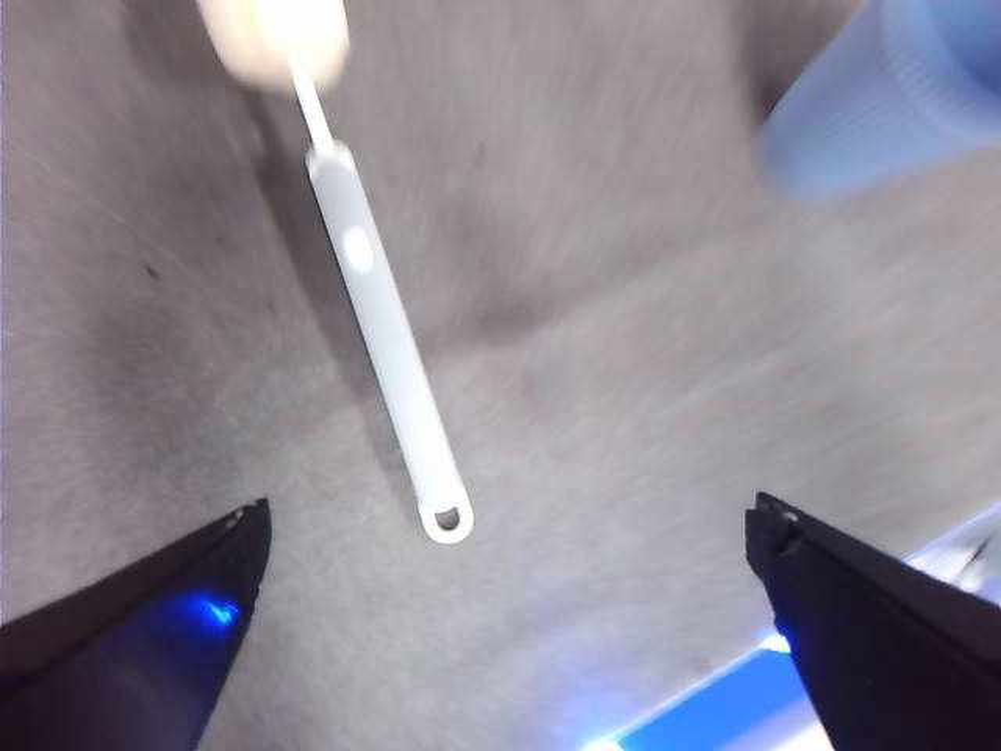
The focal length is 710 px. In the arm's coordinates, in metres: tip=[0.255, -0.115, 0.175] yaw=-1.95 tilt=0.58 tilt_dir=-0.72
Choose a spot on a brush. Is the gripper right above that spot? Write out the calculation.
Brush: at (385, 338)
Spot straight below the gripper: (427, 516)
Error right in the image ≈ -0.020 m
Error up in the image ≈ 0.069 m
Image right, in the arm's axes = (cos(yaw), sin(yaw)) = (cos(-1.95), sin(-1.95)) = (-0.370, -0.929)
Image up, in the arm's axes = (-sin(yaw), cos(yaw)) = (0.929, -0.370)
Move = error right × image right + error up × image up = -0.020 × (-0.370, -0.929) + 0.069 × (0.929, -0.370) = (0.072, -0.007) m
Goal = tip + move = (0.255, -0.115) + (0.072, -0.007) = (0.327, -0.122) m
Length of the move = √(0.072² + (-0.007)²) = 0.072 m
Lined up (within 0.02 m)? 0.072 ≥ 0.02, so no
